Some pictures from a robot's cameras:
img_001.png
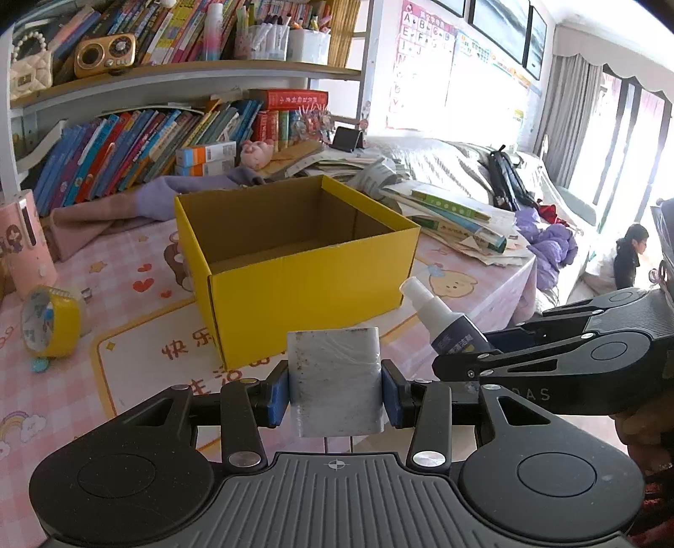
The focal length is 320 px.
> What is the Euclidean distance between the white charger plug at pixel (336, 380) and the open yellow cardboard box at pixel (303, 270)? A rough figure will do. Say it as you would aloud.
Seventeen centimetres.
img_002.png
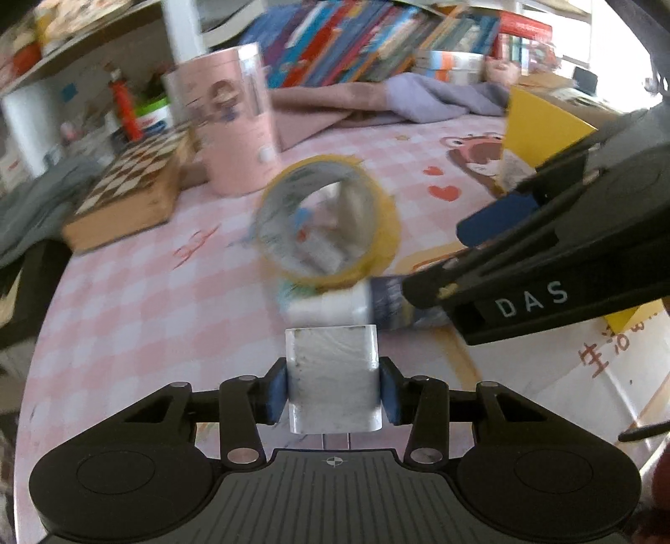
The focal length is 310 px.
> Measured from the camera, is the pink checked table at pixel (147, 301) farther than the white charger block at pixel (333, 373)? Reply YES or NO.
YES.
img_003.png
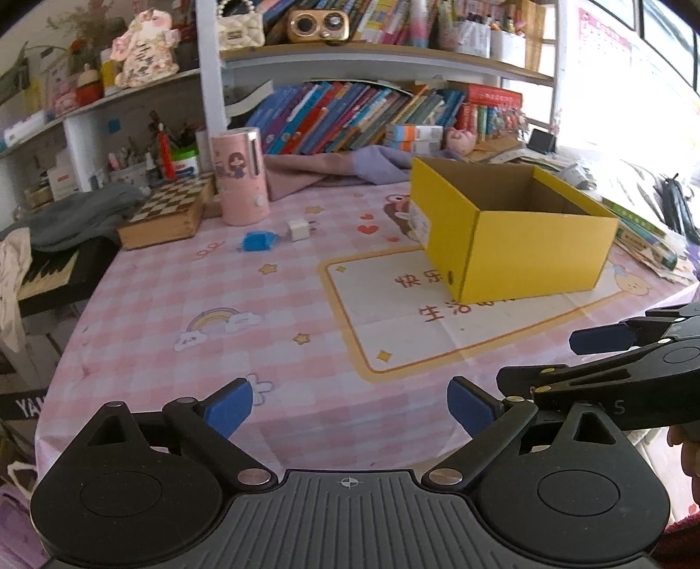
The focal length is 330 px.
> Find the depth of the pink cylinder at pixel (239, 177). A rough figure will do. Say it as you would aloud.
Forty-nine centimetres.
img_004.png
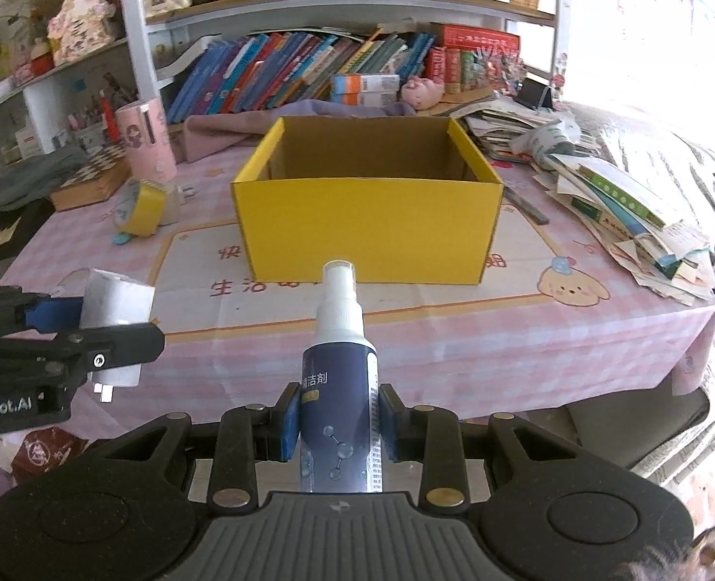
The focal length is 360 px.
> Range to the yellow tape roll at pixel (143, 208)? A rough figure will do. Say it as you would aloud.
Forty-one centimetres.
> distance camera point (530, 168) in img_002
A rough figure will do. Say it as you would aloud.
Twenty-four centimetres.
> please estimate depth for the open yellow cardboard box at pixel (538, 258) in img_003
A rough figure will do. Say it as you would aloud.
Thirty-four centimetres.
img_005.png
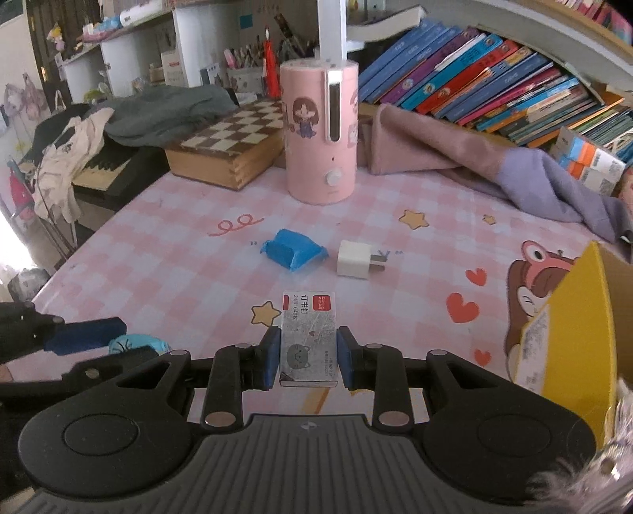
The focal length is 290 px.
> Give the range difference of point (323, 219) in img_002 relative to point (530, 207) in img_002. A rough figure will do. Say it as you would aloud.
Fifteen centimetres.
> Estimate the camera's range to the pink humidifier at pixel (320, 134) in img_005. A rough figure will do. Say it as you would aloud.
Twenty-eight centimetres.
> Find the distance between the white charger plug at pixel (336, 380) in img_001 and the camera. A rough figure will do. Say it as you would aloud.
Thirteen centimetres.
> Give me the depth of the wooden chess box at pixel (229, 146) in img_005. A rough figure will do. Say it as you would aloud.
Thirty-eight centimetres.
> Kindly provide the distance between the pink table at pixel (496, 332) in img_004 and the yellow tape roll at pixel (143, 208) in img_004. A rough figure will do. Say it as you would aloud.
Forty-five centimetres.
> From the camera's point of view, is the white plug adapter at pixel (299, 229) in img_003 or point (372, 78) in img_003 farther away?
Point (372, 78) in img_003.
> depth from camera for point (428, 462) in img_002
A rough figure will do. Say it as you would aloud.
Six centimetres.
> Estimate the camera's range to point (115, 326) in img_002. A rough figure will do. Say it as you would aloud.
Twenty-two centimetres.
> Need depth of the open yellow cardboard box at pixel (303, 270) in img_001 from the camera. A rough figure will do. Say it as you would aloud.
Twenty-nine centimetres.
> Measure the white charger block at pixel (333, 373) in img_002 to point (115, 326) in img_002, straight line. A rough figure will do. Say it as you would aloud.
Twenty-one centimetres.
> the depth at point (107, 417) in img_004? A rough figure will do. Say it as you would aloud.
Thirty-seven centimetres.
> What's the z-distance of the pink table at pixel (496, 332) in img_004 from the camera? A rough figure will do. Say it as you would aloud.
Thirty-three centimetres.
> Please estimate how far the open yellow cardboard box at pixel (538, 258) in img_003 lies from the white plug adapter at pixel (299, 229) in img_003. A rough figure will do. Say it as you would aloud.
Thirty-four centimetres.
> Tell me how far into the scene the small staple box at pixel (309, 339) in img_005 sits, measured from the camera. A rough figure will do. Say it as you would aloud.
Fourteen centimetres.
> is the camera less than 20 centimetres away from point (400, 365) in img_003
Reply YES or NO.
NO.
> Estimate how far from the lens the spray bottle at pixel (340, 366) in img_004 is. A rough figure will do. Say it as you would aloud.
Thirteen centimetres.
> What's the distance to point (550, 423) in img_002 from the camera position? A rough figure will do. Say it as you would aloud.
Six centimetres.
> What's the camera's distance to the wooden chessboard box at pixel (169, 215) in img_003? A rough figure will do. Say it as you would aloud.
Forty-nine centimetres.
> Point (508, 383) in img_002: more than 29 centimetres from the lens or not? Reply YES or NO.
NO.
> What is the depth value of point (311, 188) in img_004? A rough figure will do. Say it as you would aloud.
Thirty centimetres.
